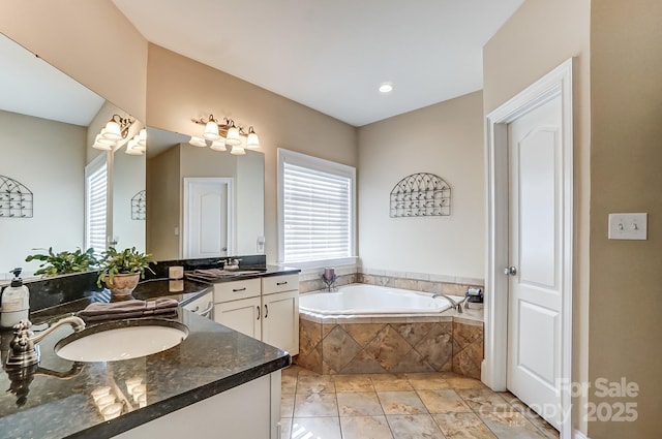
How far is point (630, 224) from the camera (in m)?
1.470
